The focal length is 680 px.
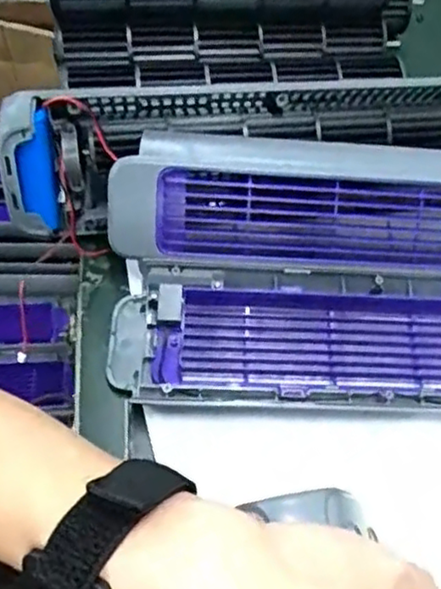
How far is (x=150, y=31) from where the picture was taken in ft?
1.472

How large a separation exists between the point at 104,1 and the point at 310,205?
0.190 metres

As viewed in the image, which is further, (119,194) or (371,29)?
(371,29)

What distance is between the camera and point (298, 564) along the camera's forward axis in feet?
0.751

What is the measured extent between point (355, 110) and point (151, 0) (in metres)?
0.150

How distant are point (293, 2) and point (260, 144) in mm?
119

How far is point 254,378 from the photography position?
38.0 centimetres

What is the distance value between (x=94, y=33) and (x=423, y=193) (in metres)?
0.230

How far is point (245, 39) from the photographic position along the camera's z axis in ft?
1.459

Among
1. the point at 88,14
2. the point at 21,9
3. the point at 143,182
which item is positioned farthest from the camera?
the point at 21,9

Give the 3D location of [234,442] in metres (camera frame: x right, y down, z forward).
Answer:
(0.008, 0.081, 0.372)

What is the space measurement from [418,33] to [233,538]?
0.498 metres

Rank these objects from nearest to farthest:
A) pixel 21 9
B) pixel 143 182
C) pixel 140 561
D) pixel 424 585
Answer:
pixel 140 561, pixel 424 585, pixel 143 182, pixel 21 9

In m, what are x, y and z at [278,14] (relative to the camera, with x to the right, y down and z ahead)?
(0.039, -0.184, 0.443)

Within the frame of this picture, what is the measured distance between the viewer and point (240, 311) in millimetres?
389

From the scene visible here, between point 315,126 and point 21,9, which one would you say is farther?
point 21,9

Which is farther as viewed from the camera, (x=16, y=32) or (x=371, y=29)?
(x=16, y=32)

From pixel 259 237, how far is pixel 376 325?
86mm

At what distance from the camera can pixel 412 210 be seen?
0.379m

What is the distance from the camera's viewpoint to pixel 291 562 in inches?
8.99

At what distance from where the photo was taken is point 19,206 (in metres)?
0.384

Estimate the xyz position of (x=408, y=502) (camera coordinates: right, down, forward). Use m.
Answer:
(0.102, 0.113, 0.362)

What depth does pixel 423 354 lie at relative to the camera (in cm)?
38.8
